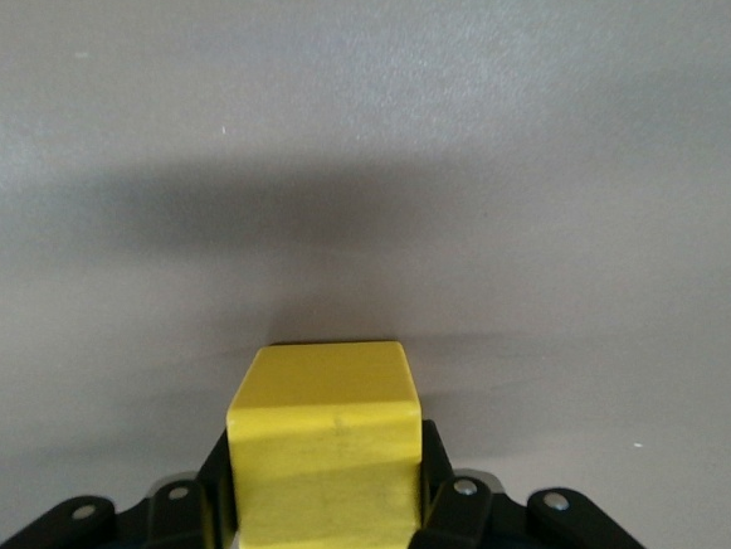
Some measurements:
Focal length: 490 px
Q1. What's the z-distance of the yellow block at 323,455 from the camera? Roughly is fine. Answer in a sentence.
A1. The camera is 13 cm from the yellow block at 323,455.

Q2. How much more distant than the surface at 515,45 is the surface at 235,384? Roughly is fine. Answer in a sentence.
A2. The surface at 235,384 sits 3 cm further back.

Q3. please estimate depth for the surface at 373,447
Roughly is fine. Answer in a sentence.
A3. Its depth is about 13 cm.

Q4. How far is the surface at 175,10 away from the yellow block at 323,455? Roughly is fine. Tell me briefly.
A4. Roughly 13 cm in a straight line.

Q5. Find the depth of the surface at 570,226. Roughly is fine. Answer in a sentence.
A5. That's 16 cm.

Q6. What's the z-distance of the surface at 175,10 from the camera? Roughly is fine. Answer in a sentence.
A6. The depth is 14 cm.

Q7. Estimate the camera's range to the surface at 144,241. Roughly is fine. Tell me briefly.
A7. Roughly 16 cm from the viewpoint.

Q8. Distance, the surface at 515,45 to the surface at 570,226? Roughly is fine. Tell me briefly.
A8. ~6 cm

